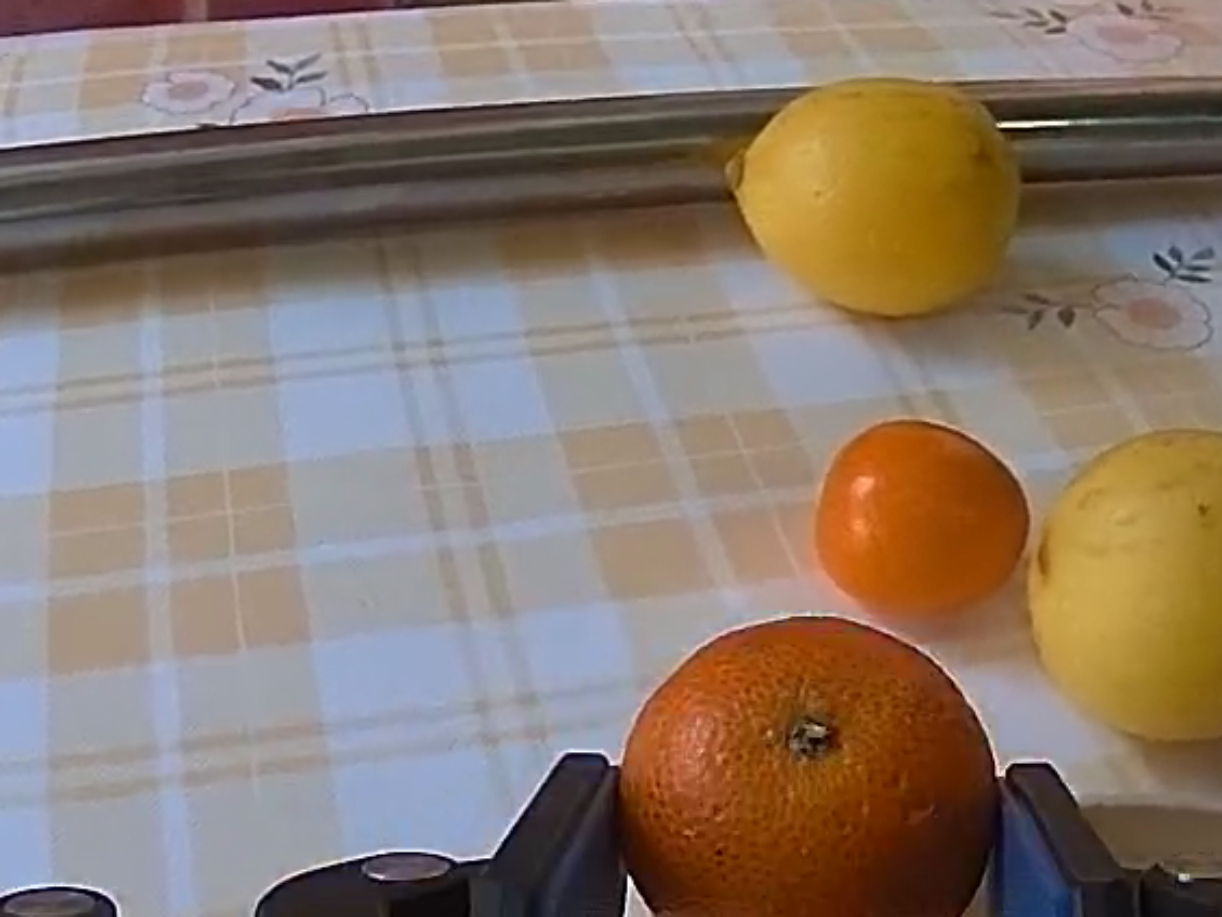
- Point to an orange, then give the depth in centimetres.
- (x=807, y=801), 13.7 centimeters
